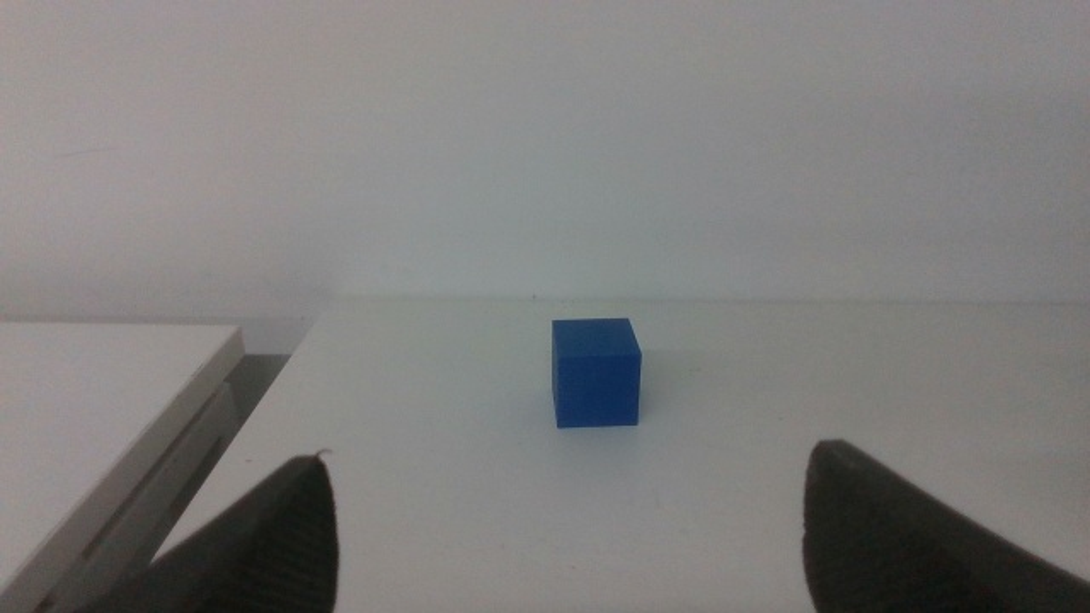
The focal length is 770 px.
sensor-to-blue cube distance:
17 inches
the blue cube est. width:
2 inches
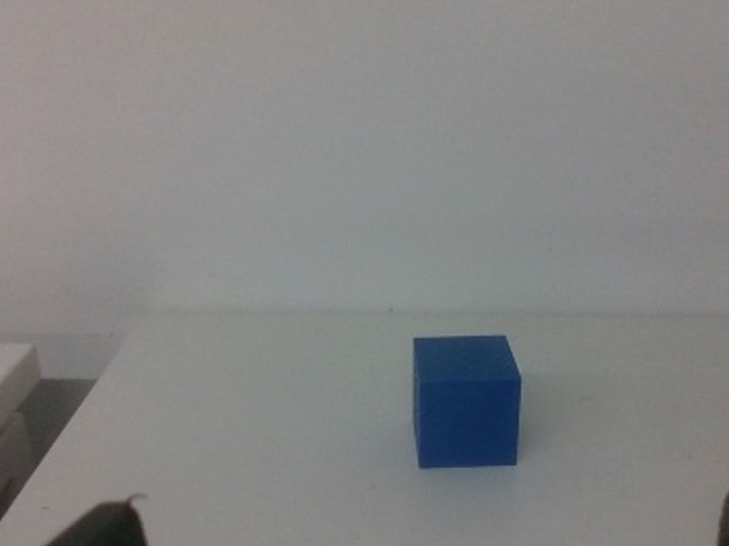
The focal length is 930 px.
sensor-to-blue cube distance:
17 inches
